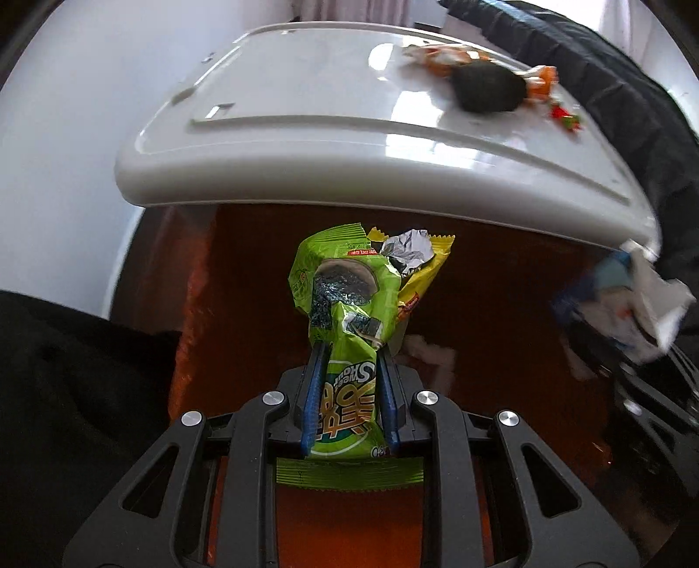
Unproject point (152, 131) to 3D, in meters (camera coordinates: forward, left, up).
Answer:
(0.168, 0.185, 0.142)

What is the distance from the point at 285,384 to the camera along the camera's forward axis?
0.290 ft

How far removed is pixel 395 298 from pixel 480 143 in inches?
6.40

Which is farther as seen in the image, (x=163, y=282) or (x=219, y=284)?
(x=163, y=282)

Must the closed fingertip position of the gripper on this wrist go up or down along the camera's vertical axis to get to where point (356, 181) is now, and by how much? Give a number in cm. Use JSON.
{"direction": "up", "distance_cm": 9.4}

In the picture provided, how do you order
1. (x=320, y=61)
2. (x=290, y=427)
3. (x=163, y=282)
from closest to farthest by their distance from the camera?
(x=290, y=427) → (x=320, y=61) → (x=163, y=282)

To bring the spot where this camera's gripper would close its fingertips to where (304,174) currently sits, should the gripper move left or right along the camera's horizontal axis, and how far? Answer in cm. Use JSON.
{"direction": "left", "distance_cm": 2.7}

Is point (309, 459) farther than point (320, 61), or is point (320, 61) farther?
point (320, 61)

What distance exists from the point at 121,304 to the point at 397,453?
0.579m

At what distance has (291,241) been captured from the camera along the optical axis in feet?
0.697

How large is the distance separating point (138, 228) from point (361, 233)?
568 millimetres

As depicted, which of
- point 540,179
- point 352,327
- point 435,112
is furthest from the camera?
point 435,112

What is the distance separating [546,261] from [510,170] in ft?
0.382

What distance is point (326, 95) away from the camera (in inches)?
7.52

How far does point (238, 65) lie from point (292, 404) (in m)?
0.362

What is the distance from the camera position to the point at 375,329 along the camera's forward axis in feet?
0.322

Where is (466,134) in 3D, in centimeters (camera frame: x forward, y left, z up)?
(17.8, -9.2, 12.0)

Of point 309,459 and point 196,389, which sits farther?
point 196,389

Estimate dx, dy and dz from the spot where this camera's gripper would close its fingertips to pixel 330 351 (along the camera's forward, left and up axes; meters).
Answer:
(-0.028, 0.008, 0.009)

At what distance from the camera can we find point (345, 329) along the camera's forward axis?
98 millimetres

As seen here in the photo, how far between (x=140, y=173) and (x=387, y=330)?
0.203m

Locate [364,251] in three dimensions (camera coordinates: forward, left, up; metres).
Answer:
(0.119, -0.006, 0.014)

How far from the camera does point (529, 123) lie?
0.696ft

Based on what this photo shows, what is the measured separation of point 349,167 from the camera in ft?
0.485

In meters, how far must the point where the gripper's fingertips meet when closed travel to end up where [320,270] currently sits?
0.045

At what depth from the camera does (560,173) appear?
17.7 centimetres

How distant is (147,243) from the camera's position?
0.467 metres
